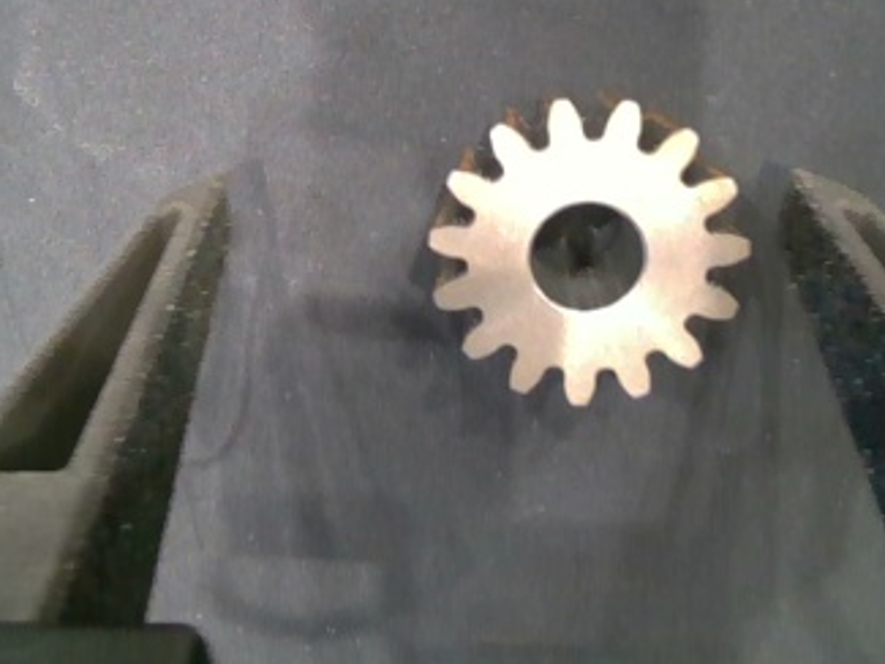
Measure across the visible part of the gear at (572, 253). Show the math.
Physical span: about 4.3 cm
Opposite edges: (437, 253), (747, 253)
Span in pixels = 747 - 437 = 310 px
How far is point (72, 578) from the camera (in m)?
0.07
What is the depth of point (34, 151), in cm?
14.6
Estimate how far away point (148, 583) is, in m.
0.09
